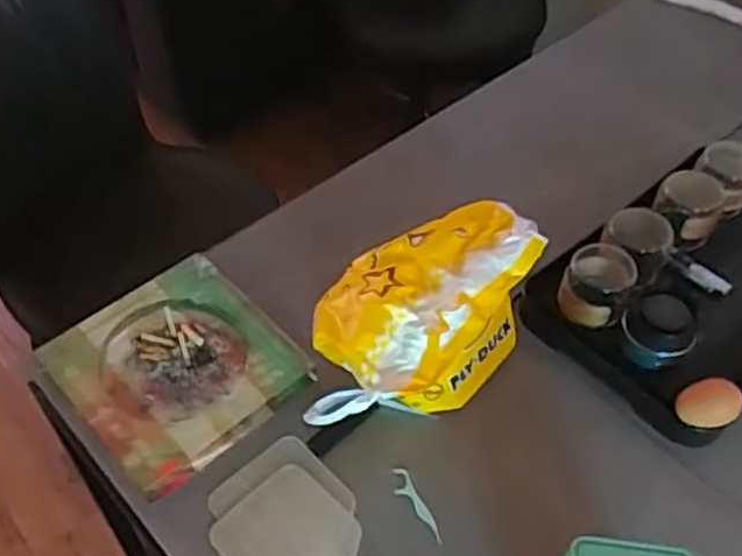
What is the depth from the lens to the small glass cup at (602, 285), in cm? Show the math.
Edges: (615, 245), (578, 325)
Actual size across the view ≈ 9.1 cm
Size in pixels = √((615 − 578)² + (325 − 245)²) = 88 px
Focal length ≈ 810 px
Distance = focal length × actual size / size in pixels = 810 × 9.1 / 88 = 83.8 cm
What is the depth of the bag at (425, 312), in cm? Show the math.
Edges: (306, 422), (537, 227)
Actual size across the view ≈ 28.9 cm
Size in pixels = √((537 − 306)² + (422 − 227)²) = 302 px
Distance = focal length × actual size / size in pixels = 810 × 28.9 / 302 = 77.5 cm
